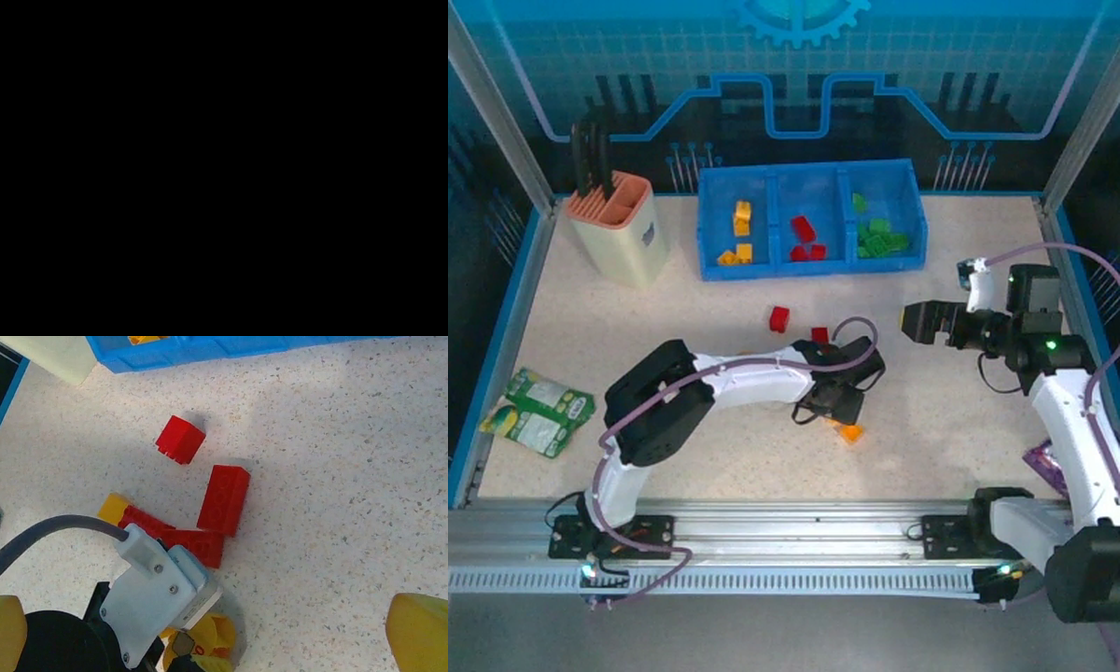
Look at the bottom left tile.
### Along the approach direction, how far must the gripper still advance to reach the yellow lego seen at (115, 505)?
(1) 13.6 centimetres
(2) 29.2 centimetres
2

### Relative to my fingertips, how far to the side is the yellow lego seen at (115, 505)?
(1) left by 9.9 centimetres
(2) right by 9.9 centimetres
1

